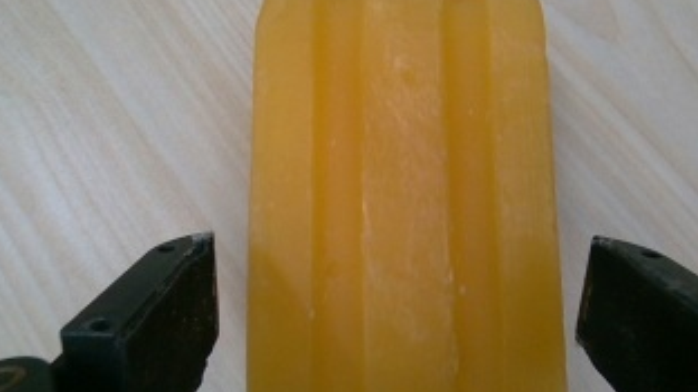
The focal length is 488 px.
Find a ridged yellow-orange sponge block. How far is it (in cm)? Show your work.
Pixel: (403, 214)
Edges: (249, 214), (555, 210)
Size in pixels = √((555 - 249)² + (214 - 210)²) = 306 px
Physical size ≈ 7.0 cm
Depth = focal length × physical size / size in pixels = 488 × 7.0 / 306 = 11.2 cm
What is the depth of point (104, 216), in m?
0.14
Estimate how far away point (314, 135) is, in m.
0.11
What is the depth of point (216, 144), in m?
0.14
